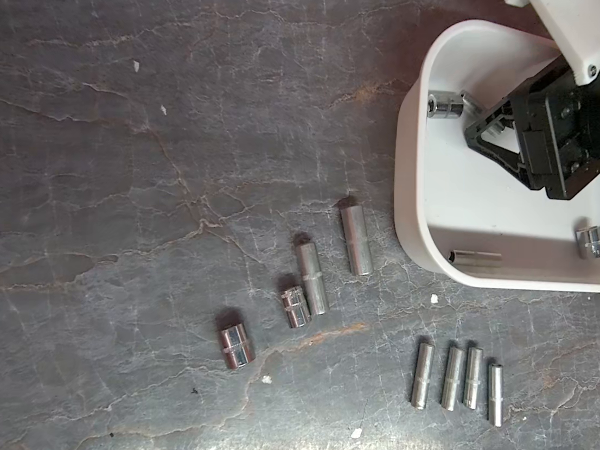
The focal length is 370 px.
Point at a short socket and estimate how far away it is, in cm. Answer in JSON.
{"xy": [237, 346], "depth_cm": 23.4}
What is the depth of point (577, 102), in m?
0.213
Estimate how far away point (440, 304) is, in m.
0.302
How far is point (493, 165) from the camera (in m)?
0.316
